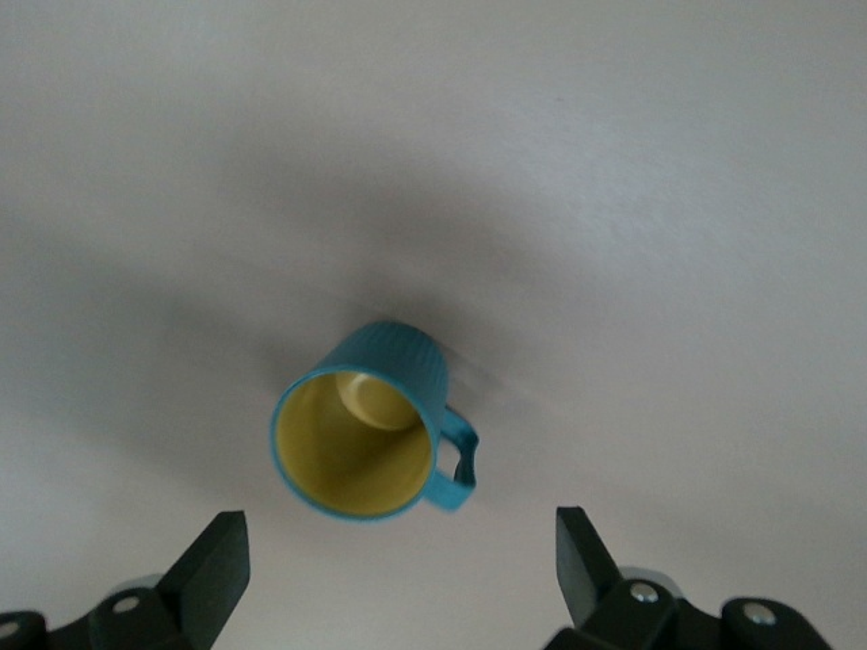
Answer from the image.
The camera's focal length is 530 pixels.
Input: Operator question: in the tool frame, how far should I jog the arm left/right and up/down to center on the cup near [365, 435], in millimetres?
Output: The gripper should go 32 mm to the left and 26 mm down.
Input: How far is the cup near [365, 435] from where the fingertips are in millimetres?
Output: Looks like 166 mm.
